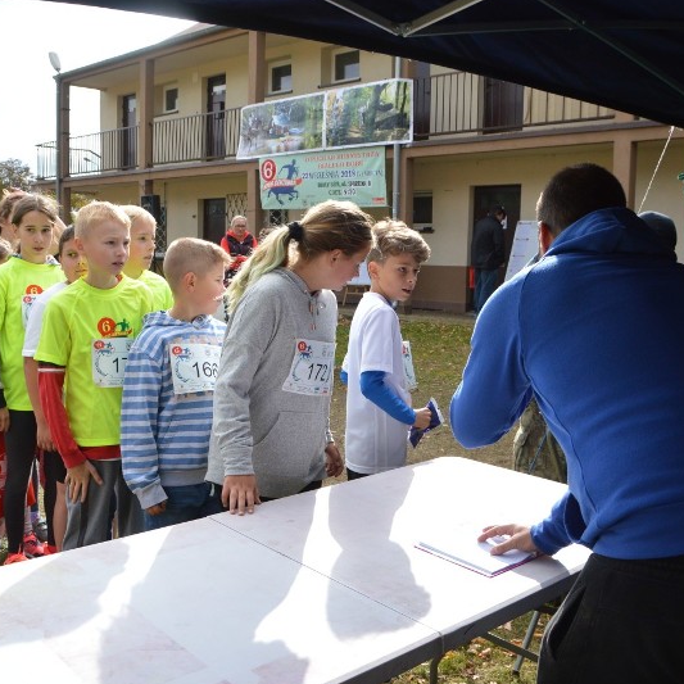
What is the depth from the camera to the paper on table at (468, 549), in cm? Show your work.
Opposite edges: (418, 540), (530, 561)
Real size across the line of sight ≈ 28.2 cm
Apparent size = sqrt((530 - 418)^2 + (561 - 540)^2) = 114 px
Focal length ≈ 720 px
Depth = focal length * real size / apparent size = 720 * 28.2 / 114 = 178.1 cm
